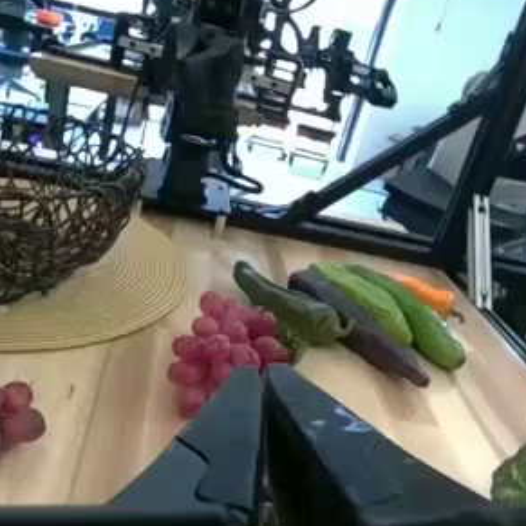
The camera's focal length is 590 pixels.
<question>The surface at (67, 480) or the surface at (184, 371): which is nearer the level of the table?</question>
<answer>The surface at (67, 480).</answer>
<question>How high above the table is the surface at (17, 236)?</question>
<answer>About 0.072 meters.</answer>
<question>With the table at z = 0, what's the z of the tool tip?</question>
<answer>About 0.175 meters.</answer>
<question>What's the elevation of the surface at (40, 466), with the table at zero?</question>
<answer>About 0.000 meters.</answer>
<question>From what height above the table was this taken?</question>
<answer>About 0.236 meters.</answer>
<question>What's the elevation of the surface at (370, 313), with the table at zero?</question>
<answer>About 0.025 meters.</answer>
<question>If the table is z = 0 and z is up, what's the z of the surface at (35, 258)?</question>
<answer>About 0.052 meters.</answer>
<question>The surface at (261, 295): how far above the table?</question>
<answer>About 0.016 meters.</answer>
